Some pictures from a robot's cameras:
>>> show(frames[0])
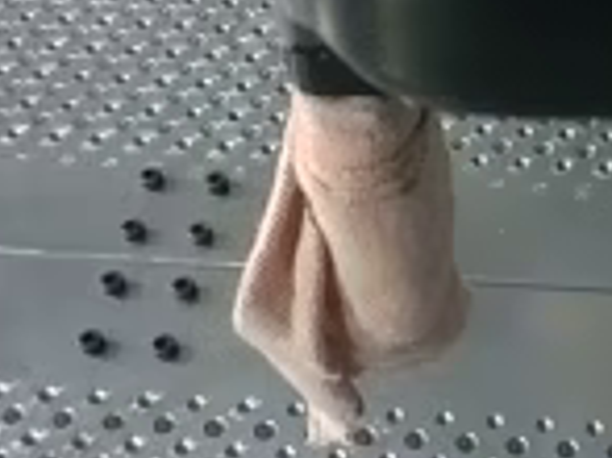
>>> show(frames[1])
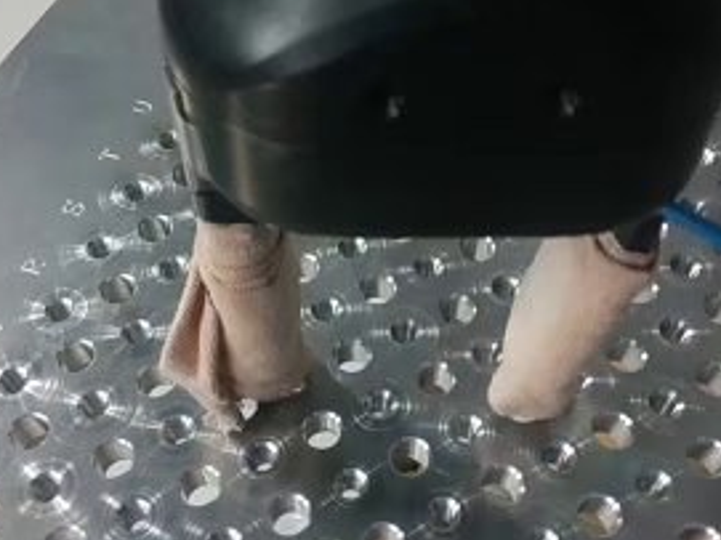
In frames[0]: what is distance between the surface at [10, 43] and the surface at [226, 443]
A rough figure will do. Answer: 11 inches
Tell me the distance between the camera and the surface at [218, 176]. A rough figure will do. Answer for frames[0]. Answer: 24 inches
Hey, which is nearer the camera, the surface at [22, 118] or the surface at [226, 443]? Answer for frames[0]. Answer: The surface at [226, 443]
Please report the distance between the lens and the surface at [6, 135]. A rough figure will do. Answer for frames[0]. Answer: 25 inches
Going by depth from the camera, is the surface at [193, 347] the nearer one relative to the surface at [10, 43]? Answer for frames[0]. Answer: Yes
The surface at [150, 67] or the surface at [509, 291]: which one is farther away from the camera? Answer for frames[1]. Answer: The surface at [150, 67]
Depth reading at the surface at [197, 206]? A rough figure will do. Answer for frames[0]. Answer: 23 inches
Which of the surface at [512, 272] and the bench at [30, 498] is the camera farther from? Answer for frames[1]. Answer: The surface at [512, 272]
